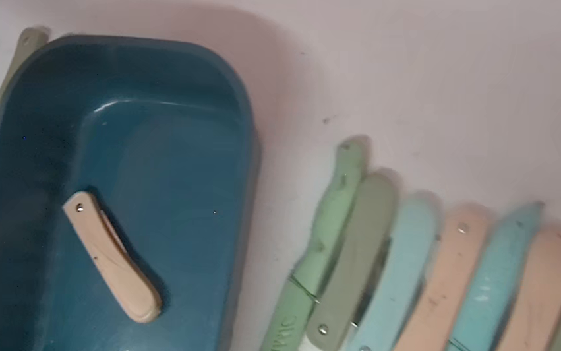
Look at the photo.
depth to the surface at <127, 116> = 31.4 centimetres
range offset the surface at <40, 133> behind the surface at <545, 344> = 6.8 centimetres
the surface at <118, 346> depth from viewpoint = 28.8 centimetres
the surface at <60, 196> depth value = 31.3 centimetres
